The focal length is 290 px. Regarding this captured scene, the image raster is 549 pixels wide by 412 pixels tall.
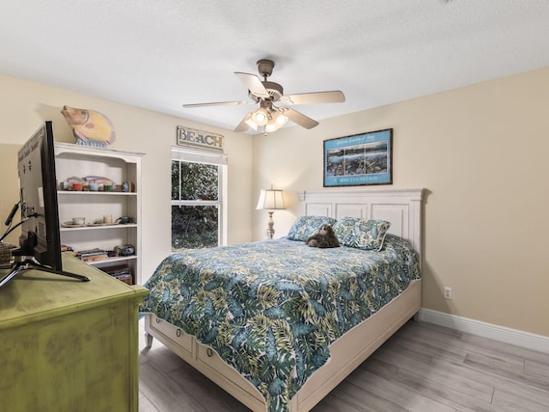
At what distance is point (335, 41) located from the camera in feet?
6.76

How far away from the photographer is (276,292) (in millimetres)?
1588

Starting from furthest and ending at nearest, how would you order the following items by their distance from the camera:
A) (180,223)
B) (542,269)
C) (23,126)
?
(180,223) → (23,126) → (542,269)

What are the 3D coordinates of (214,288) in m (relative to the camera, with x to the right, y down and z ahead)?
(-0.39, 0.55, 1.90)

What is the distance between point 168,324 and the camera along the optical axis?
222 centimetres

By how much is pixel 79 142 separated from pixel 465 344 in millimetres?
4181

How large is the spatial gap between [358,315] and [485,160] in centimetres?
197

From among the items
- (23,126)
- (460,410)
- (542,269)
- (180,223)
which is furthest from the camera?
(180,223)

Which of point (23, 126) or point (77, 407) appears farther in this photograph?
point (23, 126)

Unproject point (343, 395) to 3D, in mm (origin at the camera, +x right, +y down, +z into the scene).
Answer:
(454, 1245, 1856)

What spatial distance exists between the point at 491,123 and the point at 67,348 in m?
3.35

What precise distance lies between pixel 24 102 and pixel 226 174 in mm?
2408

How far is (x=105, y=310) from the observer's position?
2.78 ft

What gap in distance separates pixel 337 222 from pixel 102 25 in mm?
2686

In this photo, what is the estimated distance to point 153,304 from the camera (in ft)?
7.48

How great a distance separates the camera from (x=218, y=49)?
221 centimetres

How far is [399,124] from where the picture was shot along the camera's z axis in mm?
3191

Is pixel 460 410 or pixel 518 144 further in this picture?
pixel 518 144

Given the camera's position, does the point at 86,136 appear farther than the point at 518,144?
Yes

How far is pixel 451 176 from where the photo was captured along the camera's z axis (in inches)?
111

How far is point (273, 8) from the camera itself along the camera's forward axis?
68.6 inches

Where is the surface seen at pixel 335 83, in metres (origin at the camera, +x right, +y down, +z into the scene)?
(0.60, -1.20, 2.78)

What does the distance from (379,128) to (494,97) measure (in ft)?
3.68
